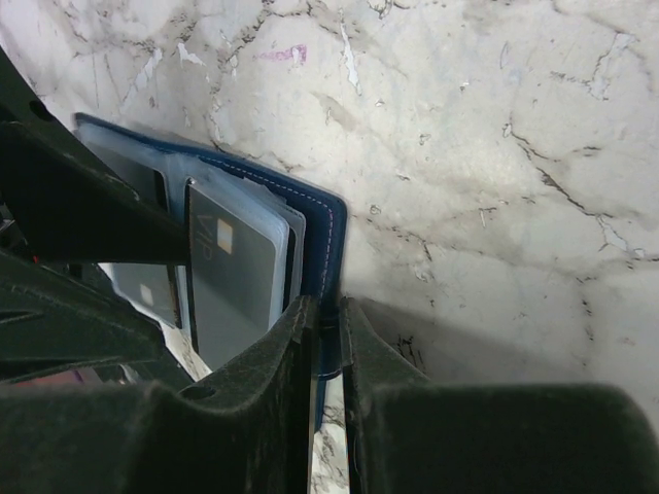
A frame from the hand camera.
- Need depth of the spot at pixel column 368, row 25 from the camera. I need it in cm.
- 11.9 cm
- From the camera's point of view, which is nearer: the spot at pixel column 327, row 473 or the spot at pixel column 310, row 153?
- The spot at pixel column 310, row 153
- The spot at pixel column 9, row 24 or the spot at pixel column 308, row 309: which one is farther away from the camera?
- The spot at pixel column 9, row 24
- How far does the spot at pixel column 310, row 153 sit from the spot at pixel column 124, row 31 (cm)?
- 13.3 cm
